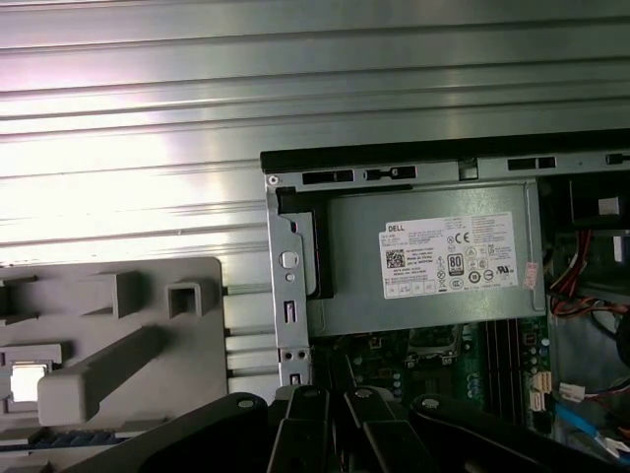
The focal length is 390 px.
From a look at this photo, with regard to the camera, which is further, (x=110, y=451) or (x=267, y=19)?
(x=267, y=19)

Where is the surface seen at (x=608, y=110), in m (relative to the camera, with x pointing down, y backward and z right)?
(-0.132, -0.382, 0.293)

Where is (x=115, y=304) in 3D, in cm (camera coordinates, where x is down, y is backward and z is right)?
(5.0, -32.4, -16.5)

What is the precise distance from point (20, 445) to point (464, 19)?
56.4 cm

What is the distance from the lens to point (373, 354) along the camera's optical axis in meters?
0.360

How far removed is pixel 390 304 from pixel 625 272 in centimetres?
29.7

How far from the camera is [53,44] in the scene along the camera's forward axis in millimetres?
365

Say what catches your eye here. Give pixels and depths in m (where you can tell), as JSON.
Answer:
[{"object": "grey fixture", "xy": [118, 334]}, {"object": "cpu", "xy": [25, 383], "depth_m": 0.348}]

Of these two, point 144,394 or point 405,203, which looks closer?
point 405,203

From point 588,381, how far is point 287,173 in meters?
0.384

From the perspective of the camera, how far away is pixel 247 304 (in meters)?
0.373

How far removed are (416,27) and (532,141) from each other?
22.5cm

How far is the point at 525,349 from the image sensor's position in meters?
0.363

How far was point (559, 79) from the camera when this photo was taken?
0.380 metres

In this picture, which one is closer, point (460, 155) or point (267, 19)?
point (460, 155)

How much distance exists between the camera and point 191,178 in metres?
0.370

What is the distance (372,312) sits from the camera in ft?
0.717

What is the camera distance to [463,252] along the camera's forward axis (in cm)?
22.0
